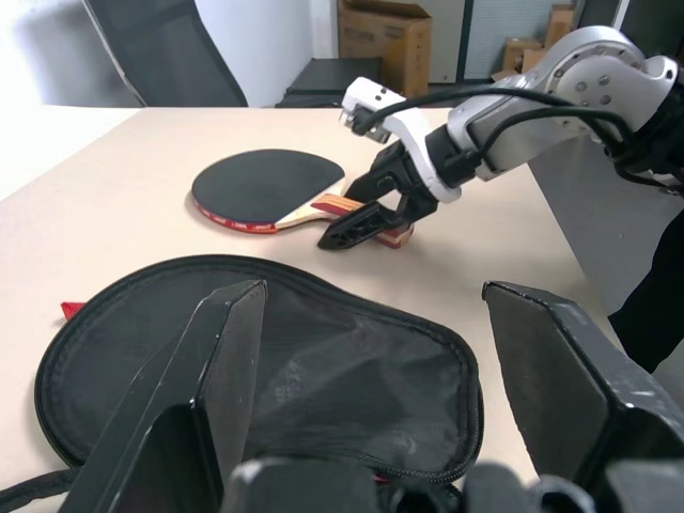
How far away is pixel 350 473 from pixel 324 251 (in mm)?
324

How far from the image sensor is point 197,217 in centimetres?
43.4

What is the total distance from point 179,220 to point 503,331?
39.8 cm

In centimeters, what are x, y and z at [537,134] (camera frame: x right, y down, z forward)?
(12.9, -8.4, 28.1)

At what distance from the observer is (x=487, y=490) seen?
5.2 centimetres

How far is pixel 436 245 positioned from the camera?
372mm

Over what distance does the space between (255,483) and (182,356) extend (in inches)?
0.98

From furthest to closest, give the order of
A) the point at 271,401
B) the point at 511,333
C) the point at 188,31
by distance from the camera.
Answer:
the point at 188,31
the point at 271,401
the point at 511,333

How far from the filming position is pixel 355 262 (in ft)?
1.173

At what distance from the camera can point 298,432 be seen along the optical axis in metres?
0.223

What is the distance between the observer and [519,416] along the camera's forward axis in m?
0.086

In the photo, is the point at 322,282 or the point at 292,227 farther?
the point at 292,227

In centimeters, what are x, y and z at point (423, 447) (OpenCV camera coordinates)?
(4.1, 9.6, 21.5)

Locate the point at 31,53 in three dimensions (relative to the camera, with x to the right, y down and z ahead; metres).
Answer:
(-0.598, -0.395, 0.801)

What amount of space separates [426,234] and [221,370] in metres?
0.333

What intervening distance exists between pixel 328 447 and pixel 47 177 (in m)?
0.524

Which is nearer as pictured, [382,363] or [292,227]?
[382,363]

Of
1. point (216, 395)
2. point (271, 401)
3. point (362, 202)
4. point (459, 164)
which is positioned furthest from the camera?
point (362, 202)

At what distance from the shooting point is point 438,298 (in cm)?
31.7

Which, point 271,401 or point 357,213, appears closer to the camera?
point 271,401

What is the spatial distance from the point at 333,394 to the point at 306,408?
0.018 meters

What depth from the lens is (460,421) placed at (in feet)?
0.742

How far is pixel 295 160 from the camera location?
51.6 cm
